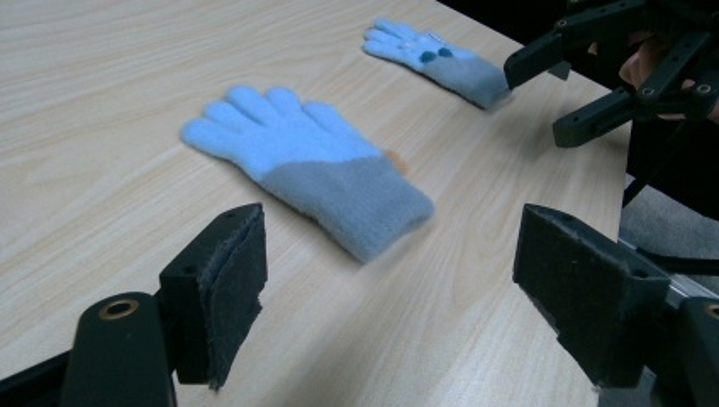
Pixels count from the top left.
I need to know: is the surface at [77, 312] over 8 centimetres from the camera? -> yes
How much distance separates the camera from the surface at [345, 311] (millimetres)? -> 154 millimetres
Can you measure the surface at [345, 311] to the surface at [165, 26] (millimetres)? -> 239 millimetres
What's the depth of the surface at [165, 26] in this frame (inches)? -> 10.2 inches
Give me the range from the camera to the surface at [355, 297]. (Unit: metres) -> 0.160 metres
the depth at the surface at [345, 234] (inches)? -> 6.4 inches
